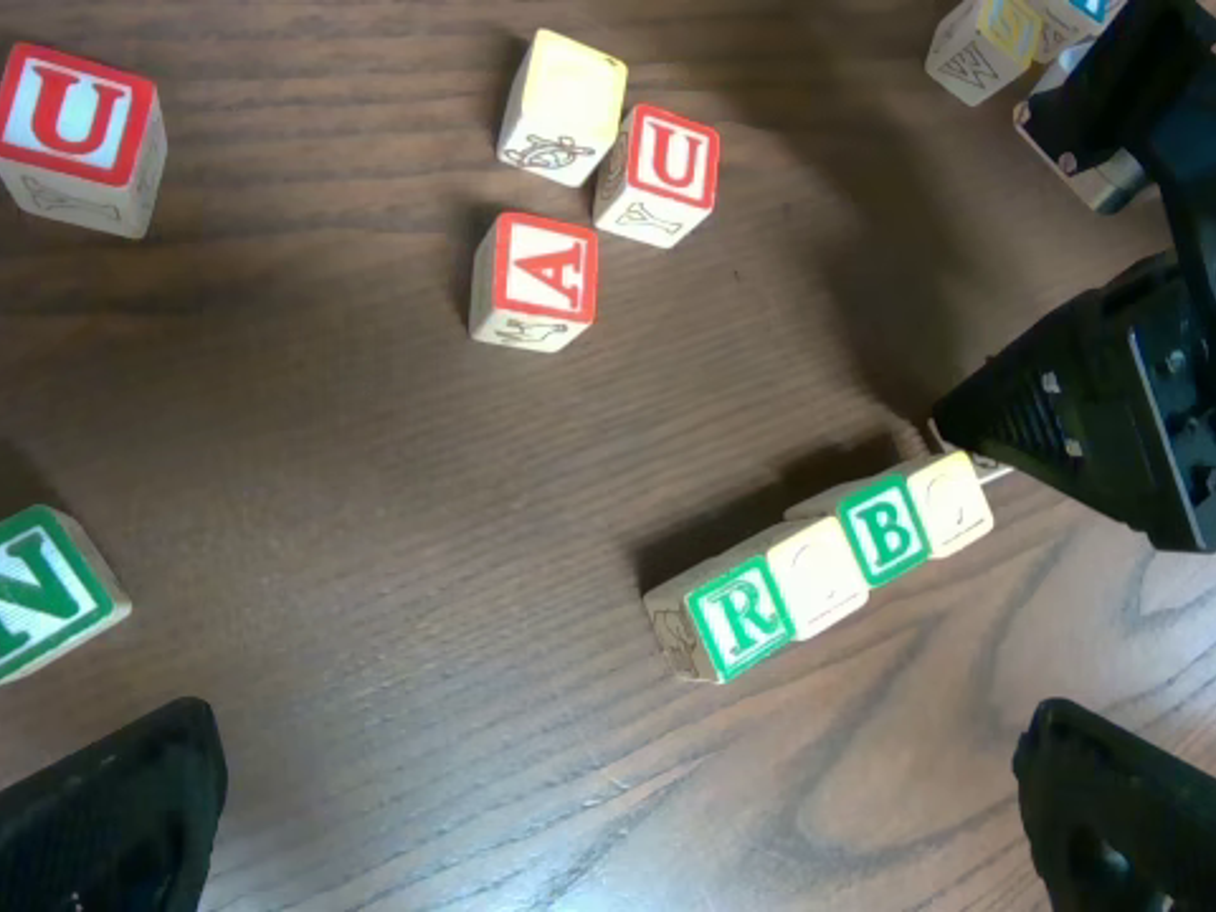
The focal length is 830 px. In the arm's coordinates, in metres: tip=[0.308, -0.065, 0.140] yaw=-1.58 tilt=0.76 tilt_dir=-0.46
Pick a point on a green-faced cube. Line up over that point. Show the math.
Green-faced cube: at (19, 594)
Spot straight below the gripper: (403, 681)
Error right in the image: about -0.087 m
Error up in the image: about 0.020 m
Image right, in the arm's axes = (cos(yaw), sin(yaw)) = (cos(-1.58), sin(-1.58)) = (-0.009, -1.000)
Image up, in the arm's axes = (-sin(yaw), cos(yaw)) = (1.000, -0.009)
Move = error right * image right + error up * image up = -0.087 * (-0.009, -1.000) + 0.020 * (1.000, -0.009) = (0.021, 0.087) m
Goal = tip + move = (0.308, -0.065) + (0.021, 0.087) = (0.329, 0.022) m
Distance to move = sqrt(0.021^2 + 0.087^2) = 0.089 m
Lined up already (within 0.02 m)? 0.089 >= 0.02, so no
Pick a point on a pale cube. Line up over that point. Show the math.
Pale cube: at (566, 102)
Spot straight below the gripper: (403, 681)
Error right in the image: about 0.031 m
Error up in the image: about 0.168 m
Image right, in the arm's axes = (cos(yaw), sin(yaw)) = (cos(-1.58), sin(-1.58)) = (-0.009, -1.000)
Image up, in the arm's axes = (-sin(yaw), cos(yaw)) = (1.000, -0.009)
Move = error right * image right + error up * image up = 0.031 * (-0.009, -1.000) + 0.168 * (1.000, -0.009) = (0.168, -0.033) m
Goal = tip + move = (0.308, -0.065) + (0.168, -0.033) = (0.476, -0.098) m
Distance to move = sqrt(0.168^2 + (-0.033)^2) = 0.171 m
Lined up already (within 0.02 m)? 0.171 >= 0.02, so no
